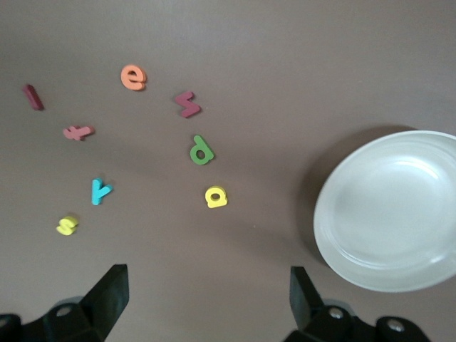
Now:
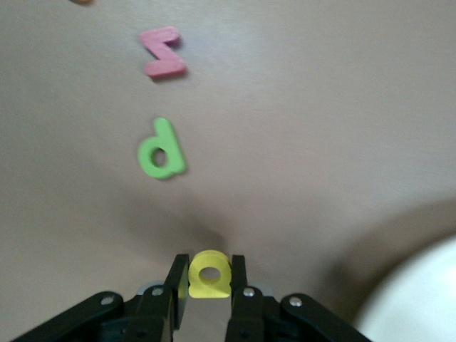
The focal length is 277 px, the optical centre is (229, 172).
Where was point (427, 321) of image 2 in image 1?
[355, 196]
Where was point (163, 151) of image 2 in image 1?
[201, 150]
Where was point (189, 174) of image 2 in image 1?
[217, 158]
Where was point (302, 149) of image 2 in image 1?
[269, 129]
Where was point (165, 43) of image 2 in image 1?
[187, 99]
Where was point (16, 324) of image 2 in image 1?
[157, 252]
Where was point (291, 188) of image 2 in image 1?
[270, 150]
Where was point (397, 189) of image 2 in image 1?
[323, 135]
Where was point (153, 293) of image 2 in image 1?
on the gripper
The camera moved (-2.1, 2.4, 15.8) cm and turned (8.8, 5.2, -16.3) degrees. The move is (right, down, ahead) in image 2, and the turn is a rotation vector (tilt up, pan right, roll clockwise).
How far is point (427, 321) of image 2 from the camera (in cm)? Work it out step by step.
Match in image 1: (355, 196)
Lens distortion: small
With the camera's turn undone = (355, 196) rotated by (-8.8, -5.2, 16.3) degrees = (312, 269)
Parallax in x = 312 − 427 = -115 px
Pixels from centre = 312 − 229 = 83 px
Depth = (focal length × move right − pixels from centre × move ahead) ÷ parallax = (277 × (-2.1) − 83 × 15.8) ÷ (-115) = (-581.7 − 1311.4) ÷ (-115) = -1893.1 ÷ (-115) = 16.5 cm
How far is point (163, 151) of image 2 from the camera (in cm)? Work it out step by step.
Match in image 1: (201, 150)
Lens distortion: small
With the camera's turn undone = (201, 150) rotated by (-8.8, -5.2, 16.3) degrees = (177, 181)
Parallax in y = 181 − 151 = 30 px
Pixels from centre = 181 − 172 = 9 px
Depth = (focal length × move down − pixels from centre × move ahead) ÷ parallax = (277 × 2.4 − 9 × 15.8) ÷ 30 = (664.8 − 142.2) ÷ 30 = 522.6 ÷ 30 = 17.4 cm
